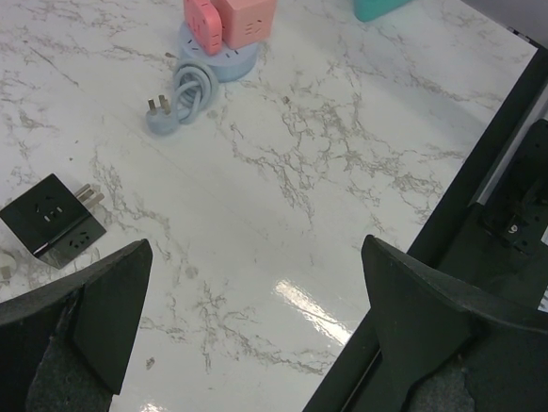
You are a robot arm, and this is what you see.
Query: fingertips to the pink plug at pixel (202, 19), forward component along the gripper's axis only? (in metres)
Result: 0.334
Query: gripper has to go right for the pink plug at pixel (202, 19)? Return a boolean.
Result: false
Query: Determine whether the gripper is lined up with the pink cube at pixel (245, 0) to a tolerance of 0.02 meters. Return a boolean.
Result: false
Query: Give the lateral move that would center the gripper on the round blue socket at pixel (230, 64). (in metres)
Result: 0.034 to the left
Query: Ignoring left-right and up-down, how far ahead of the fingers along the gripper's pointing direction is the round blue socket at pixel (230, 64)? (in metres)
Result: 0.336
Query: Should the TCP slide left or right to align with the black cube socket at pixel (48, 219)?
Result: left
